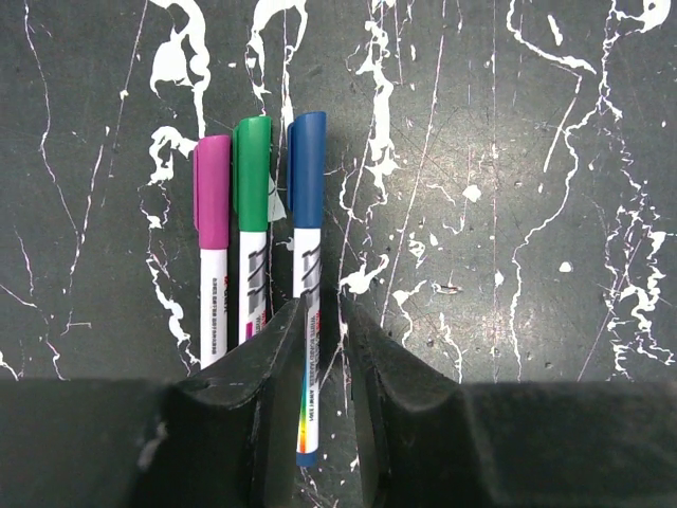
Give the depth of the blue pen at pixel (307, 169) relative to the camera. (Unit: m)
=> 0.15 m
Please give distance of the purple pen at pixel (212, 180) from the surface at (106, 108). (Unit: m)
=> 0.05 m
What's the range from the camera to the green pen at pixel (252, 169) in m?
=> 0.15 m
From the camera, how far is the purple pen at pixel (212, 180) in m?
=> 0.15 m
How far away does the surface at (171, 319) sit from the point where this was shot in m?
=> 0.17 m
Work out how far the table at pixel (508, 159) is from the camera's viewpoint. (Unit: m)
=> 0.16 m
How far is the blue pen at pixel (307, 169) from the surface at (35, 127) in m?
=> 0.11 m
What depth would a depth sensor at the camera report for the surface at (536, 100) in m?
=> 0.15 m
